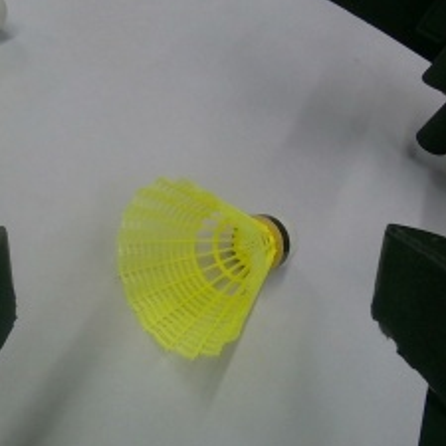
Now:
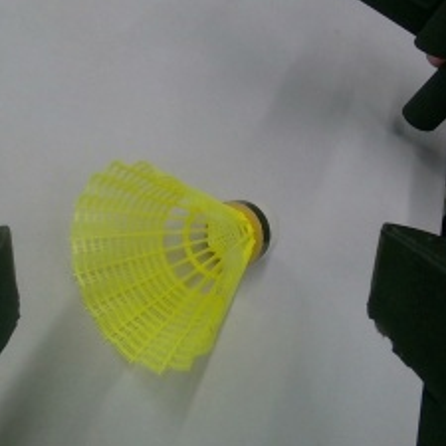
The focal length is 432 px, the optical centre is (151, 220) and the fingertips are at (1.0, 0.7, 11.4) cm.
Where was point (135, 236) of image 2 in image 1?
[172, 243]
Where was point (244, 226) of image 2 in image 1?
[267, 237]
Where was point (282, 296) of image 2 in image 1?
[299, 301]
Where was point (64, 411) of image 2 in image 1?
[107, 389]
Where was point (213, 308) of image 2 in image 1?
[238, 306]
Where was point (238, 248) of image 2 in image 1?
[261, 255]
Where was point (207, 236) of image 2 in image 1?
[233, 245]
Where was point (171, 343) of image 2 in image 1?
[201, 335]
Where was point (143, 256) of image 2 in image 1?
[178, 260]
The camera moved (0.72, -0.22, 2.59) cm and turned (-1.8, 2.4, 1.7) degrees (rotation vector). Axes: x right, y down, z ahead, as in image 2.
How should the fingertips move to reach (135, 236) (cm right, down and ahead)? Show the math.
In image 1: (172, 243)
Lens distortion: small
With the camera's turn undone = (172, 243) rotated by (1.8, -2.4, -1.7) degrees = (154, 229)
Disparity in x = 154 - 135 = 19 px
Pixels from centre = 154 - 151 = 3 px
Depth = (focal length * move right - pixels from centre * move ahead) / disparity = (432 * 0.72 - 3 * 2.59) / 19 = (311.04 - 7.77) / 19 = 303.27 / 19 = 16.0 cm
Right of the camera = (x - centre x) * depth / focal length = (135 - 151) * 16.0 / 432 = -0.6 cm
Down from the camera = (y - centre y) * depth / focal length = (236 - 220) * 16.0 / 432 = 0.6 cm
Offset = (right, down, depth) - fingertips = (-0.6, 0.6, 16.0) - (1.0, 0.7, 11.4) = (-1.6, -0.1, 4.6) cm
Between the fingers? no
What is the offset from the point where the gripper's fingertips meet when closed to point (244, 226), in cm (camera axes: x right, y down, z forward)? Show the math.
In image 1: (267, 237)
Lens distortion: small
With the camera's turn undone = (267, 237) rotated by (1.8, -2.4, -1.7) degrees = (248, 220)
Disparity in y = 220 - 226 = -6 px, too small to triangulate
Estimated depth ~ 16.1 cm
Right of the camera = (x - centre x) * depth / focal length = (244 - 151) * 16.1 / 432 = 3.5 cm
Down from the camera = (y - centre y) * depth / focal length = (226 - 220) * 16.1 / 432 = 0.2 cm
Offset = (right, down, depth) - fingertips = (3.5, 0.2, 16.1) - (1.0, 0.7, 11.4) = (2.5, -0.5, 4.7) cm
Between the fingers? no
